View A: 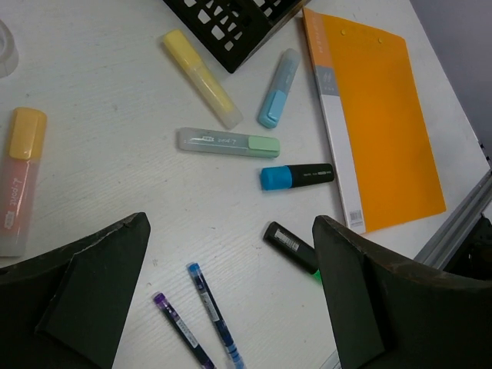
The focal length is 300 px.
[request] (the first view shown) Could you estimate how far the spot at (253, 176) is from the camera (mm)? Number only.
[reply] 344
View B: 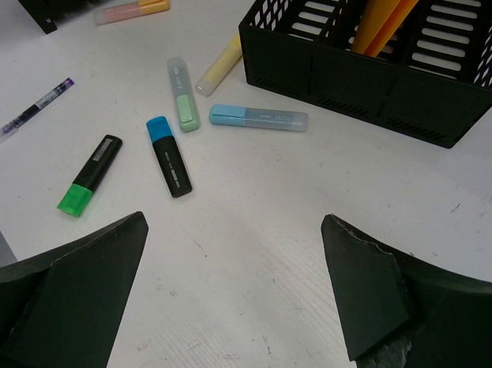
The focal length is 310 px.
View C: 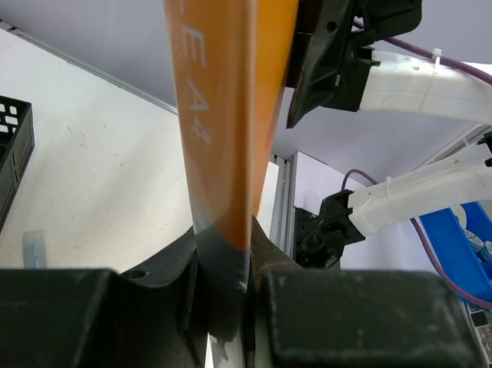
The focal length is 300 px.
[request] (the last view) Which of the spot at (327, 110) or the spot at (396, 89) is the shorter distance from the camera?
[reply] spot at (396, 89)
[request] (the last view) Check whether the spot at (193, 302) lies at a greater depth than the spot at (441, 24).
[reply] No
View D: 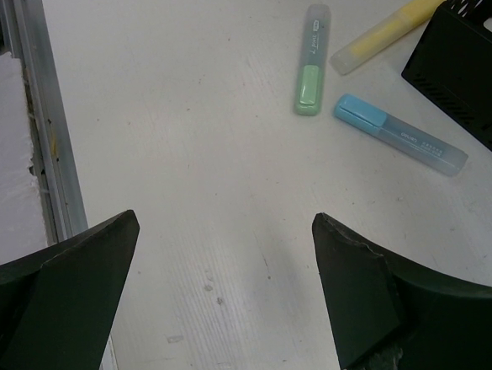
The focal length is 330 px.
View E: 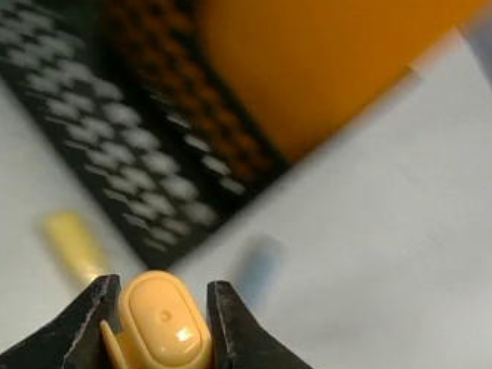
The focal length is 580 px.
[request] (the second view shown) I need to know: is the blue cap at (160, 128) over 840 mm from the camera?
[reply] No
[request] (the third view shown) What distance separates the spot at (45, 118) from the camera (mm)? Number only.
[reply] 511
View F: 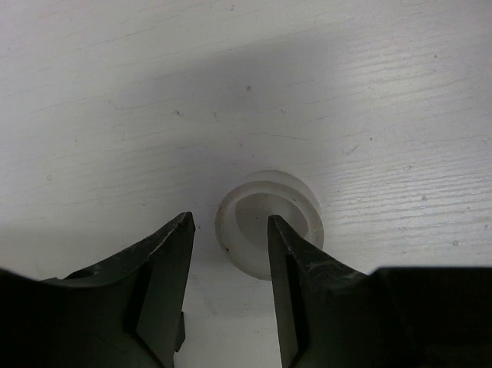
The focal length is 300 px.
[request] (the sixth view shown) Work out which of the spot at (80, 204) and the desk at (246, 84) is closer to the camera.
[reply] desk at (246, 84)
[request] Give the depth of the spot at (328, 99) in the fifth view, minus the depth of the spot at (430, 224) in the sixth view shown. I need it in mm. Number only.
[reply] 263
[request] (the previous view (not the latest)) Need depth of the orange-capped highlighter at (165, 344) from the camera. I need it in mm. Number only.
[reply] 105
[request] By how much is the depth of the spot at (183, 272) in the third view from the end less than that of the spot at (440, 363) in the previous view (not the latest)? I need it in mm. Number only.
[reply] 193
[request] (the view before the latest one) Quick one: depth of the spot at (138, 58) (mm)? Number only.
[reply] 429
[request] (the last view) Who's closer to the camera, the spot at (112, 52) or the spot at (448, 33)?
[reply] spot at (448, 33)
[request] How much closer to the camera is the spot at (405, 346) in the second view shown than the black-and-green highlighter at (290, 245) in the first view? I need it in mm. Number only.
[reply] 258
